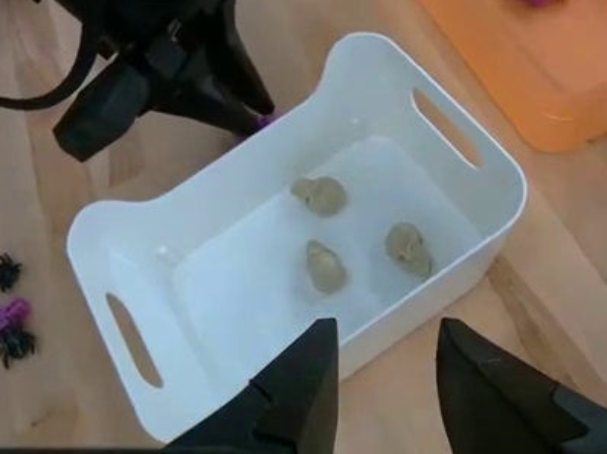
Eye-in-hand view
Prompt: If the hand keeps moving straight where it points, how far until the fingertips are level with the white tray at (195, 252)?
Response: Roughly 20.3 centimetres

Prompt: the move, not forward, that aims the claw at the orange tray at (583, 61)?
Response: 14.1 centimetres to the right and 6.6 centimetres up

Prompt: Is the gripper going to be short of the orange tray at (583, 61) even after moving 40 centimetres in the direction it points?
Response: No

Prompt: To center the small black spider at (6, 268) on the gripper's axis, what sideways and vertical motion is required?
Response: 25.0 centimetres to the left and 6.8 centimetres down

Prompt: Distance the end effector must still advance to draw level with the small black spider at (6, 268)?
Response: Roughly 22.2 centimetres

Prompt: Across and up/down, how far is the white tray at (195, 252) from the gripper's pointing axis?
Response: 11.0 centimetres to the left and 4.9 centimetres down

